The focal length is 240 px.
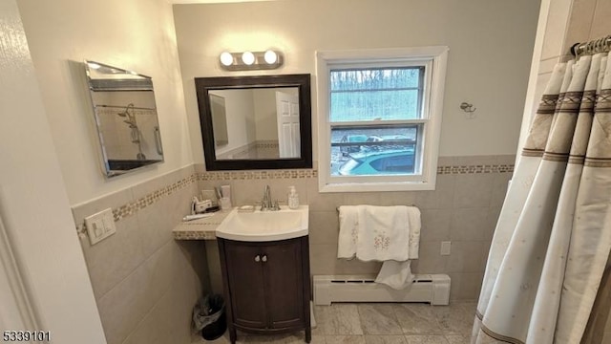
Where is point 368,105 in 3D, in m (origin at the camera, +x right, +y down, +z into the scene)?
(0.48, -0.50, 1.81)

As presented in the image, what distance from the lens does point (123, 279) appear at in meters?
1.10

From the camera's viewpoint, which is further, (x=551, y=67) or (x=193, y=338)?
(x=193, y=338)

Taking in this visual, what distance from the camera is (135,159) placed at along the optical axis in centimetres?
119

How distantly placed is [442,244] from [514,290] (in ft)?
3.82

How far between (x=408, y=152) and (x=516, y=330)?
1242 mm

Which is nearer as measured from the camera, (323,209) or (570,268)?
(570,268)

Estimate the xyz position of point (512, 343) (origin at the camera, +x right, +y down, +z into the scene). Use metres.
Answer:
(0.77, 0.64, 0.89)

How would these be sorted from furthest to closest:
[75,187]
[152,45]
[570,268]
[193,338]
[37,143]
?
[193,338], [152,45], [75,187], [570,268], [37,143]

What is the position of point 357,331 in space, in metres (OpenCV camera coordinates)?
(0.38, 1.18, 1.77)

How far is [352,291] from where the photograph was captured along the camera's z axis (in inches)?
78.3

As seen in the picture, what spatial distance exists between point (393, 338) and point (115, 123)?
7.00 feet

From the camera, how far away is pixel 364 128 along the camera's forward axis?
1.84 meters

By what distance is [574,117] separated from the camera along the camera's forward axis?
72 centimetres

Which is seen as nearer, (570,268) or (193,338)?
(570,268)

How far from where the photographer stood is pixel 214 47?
166 centimetres

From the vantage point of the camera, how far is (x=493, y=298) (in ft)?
2.89

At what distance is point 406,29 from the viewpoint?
161 cm

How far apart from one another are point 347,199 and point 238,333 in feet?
4.19

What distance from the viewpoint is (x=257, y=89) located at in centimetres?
171

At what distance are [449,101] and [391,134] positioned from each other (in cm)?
43

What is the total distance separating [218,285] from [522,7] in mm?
3017

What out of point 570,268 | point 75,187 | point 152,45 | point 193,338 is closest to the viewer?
point 570,268
